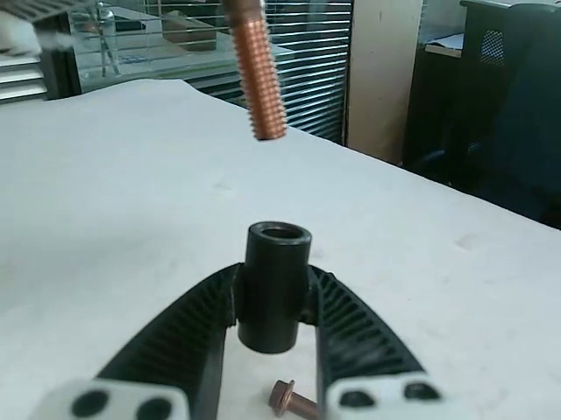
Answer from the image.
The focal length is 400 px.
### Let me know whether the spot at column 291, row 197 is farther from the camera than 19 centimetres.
Yes.

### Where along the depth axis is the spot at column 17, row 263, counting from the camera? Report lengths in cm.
30.3 centimetres from the camera.

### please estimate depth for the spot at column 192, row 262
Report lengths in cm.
I'd estimate 31.7 centimetres.

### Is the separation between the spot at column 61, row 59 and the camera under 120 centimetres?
Yes.

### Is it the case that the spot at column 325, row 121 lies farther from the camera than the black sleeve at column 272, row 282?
Yes.

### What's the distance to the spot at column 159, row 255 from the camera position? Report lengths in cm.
It's about 32.1 centimetres away.

